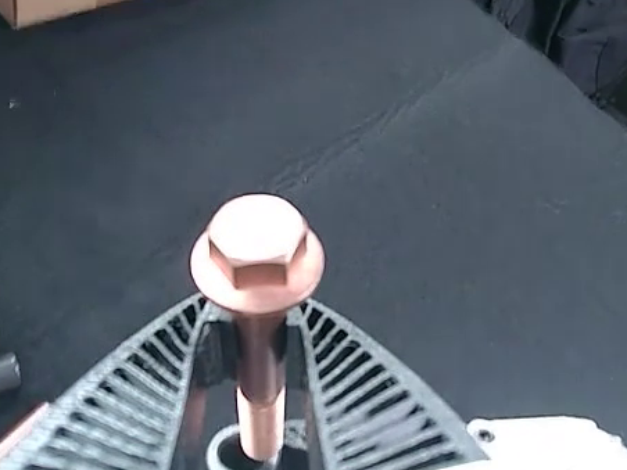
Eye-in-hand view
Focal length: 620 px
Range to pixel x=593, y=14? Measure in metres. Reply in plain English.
The distance between the lens and pixel x=593, y=14 is 1.076 metres.
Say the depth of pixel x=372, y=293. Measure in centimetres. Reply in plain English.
The estimated depth of pixel x=372, y=293 from the camera is 39.0 centimetres.
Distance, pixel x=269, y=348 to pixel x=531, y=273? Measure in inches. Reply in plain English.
A straight line from pixel x=269, y=348 to pixel x=531, y=273 would be 13.9 inches long.
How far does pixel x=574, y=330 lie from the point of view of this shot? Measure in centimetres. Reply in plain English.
Pixel x=574, y=330 lies at roughly 41.4 centimetres from the camera.
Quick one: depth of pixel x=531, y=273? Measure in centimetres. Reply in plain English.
The estimated depth of pixel x=531, y=273 from the camera is 43.7 centimetres.
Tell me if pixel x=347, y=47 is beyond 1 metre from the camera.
No
